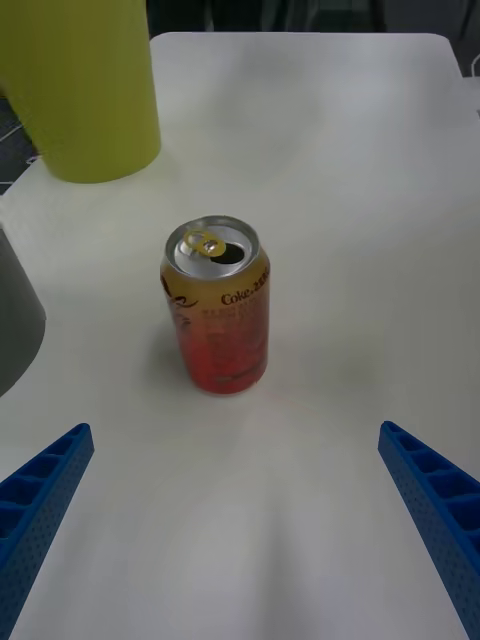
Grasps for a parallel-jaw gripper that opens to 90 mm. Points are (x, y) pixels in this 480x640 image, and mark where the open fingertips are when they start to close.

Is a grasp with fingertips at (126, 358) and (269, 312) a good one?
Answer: No

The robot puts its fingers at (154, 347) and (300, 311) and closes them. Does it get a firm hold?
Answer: No

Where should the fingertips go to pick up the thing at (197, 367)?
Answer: [[148, 295], [284, 276]]

